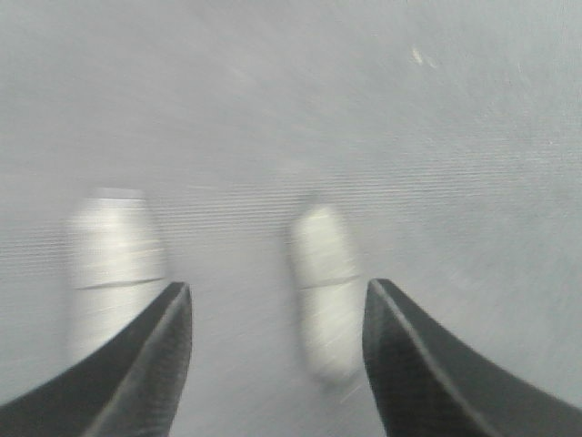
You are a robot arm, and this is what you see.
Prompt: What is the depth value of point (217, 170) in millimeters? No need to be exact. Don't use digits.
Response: two hundred ninety-six millimetres

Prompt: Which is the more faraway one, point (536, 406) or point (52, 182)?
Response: point (52, 182)

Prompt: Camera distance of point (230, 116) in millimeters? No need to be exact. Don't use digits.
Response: three hundred five millimetres

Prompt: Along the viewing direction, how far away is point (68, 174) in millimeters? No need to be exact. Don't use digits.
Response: two hundred eighty-six millimetres

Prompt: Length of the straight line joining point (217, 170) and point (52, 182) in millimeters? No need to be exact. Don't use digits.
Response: one hundred three millimetres

